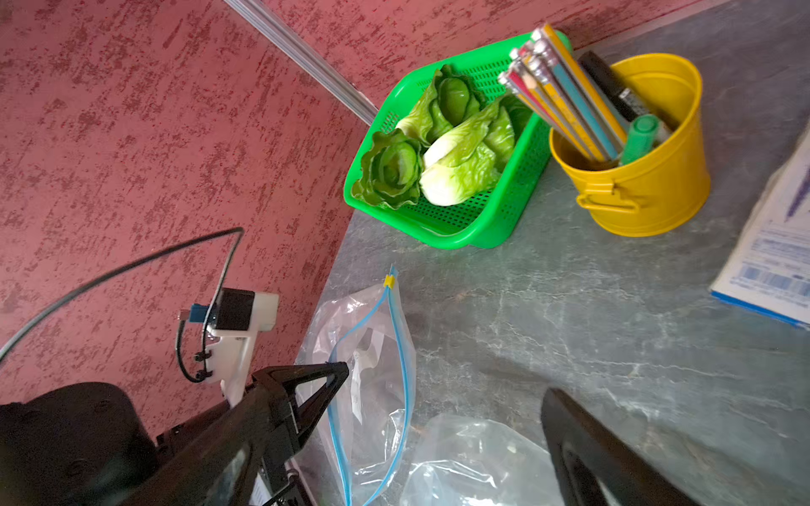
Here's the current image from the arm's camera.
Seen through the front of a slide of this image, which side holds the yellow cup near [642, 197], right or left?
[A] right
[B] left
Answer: A
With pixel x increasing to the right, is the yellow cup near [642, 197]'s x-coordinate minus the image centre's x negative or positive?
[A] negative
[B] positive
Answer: B
